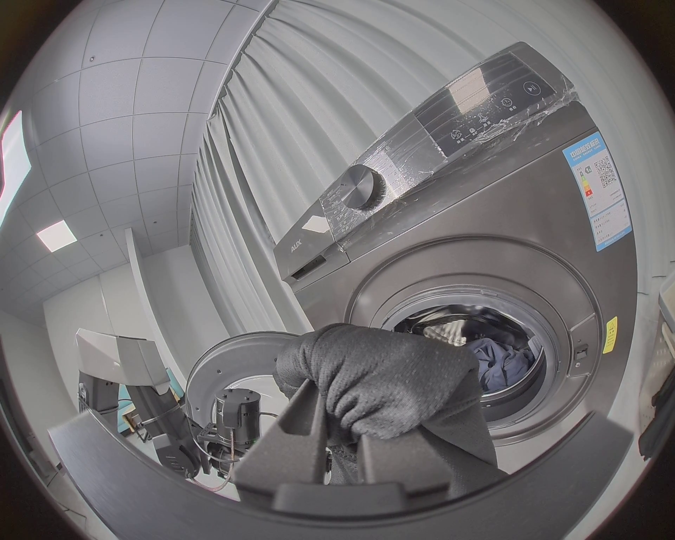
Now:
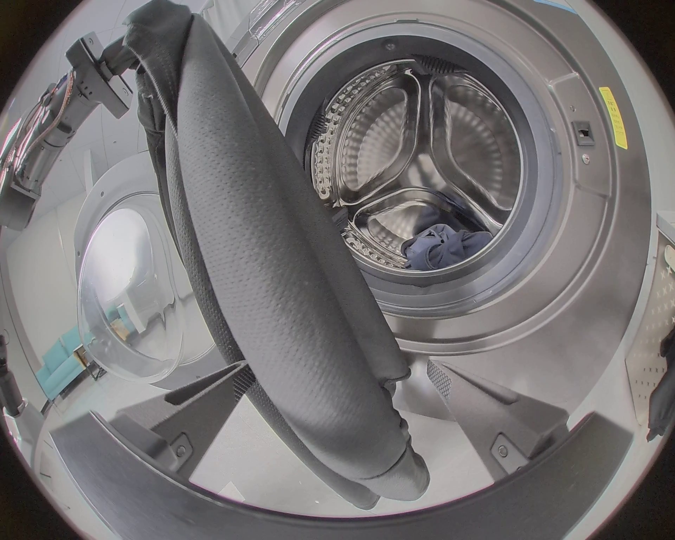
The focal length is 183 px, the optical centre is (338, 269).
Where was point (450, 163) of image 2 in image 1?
hidden
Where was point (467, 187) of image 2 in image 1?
hidden
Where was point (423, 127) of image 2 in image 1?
hidden
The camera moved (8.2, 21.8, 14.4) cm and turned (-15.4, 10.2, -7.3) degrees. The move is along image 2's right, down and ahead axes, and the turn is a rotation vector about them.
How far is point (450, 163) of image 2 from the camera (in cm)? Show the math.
In image 1: hidden, so can't triangulate
Depth ≈ 32.6 cm
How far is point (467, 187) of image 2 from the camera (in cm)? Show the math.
In image 1: hidden, so can't triangulate
Depth ≈ 33.5 cm
